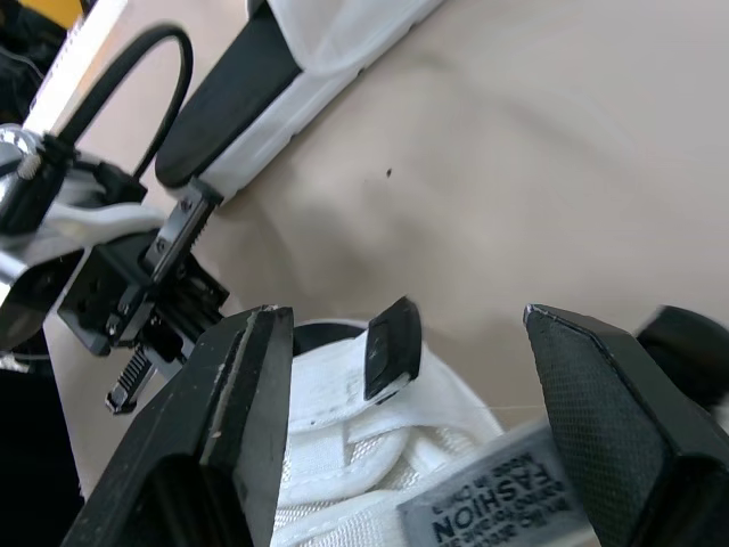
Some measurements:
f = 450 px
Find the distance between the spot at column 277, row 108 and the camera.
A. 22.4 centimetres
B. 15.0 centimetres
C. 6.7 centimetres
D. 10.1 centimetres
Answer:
A.
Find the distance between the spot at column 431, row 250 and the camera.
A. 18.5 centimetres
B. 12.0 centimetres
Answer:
A.
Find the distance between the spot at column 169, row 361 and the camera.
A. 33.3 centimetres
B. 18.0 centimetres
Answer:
B.
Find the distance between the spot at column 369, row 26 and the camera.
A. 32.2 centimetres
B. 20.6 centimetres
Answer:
B.
